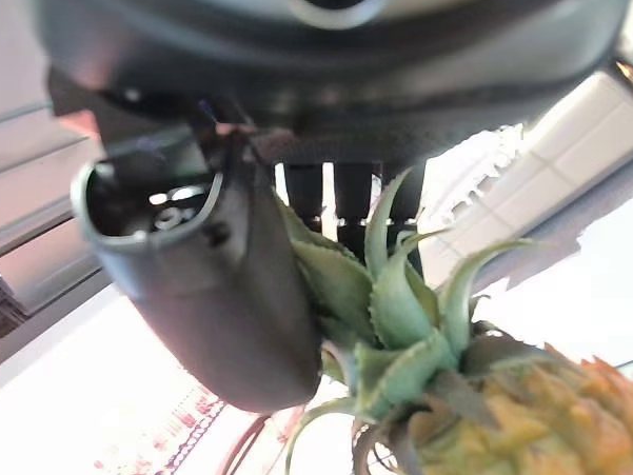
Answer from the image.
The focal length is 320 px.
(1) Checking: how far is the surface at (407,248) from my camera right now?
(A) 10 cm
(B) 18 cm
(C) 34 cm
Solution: A
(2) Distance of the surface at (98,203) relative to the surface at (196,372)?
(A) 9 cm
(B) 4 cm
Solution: B
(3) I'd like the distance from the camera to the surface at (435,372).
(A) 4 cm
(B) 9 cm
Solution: B
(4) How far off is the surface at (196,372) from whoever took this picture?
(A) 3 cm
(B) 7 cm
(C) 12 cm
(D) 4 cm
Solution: B
